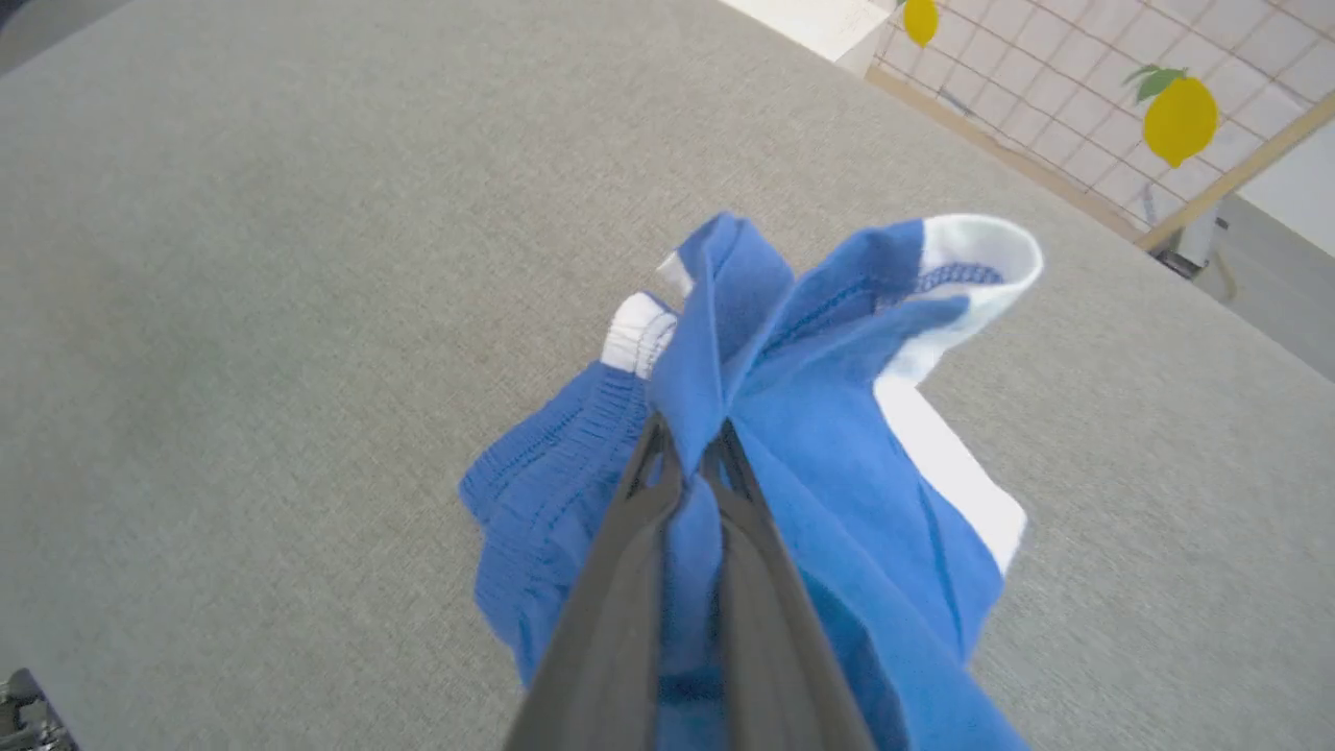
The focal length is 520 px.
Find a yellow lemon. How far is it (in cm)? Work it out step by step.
Position in the image: (1184, 111)
Edges: (1156, 96), (1206, 146)
Apparent size = sqrt((1206 - 1156)**2 + (146 - 96)**2) = 71 px
Physical size ~ 8.2 cm
Distance = focal length * physical size / apparent size = 520 * 8.2 / 71 = 60.1 cm
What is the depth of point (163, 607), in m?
0.18
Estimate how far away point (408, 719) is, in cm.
17.0
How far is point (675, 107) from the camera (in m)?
0.29
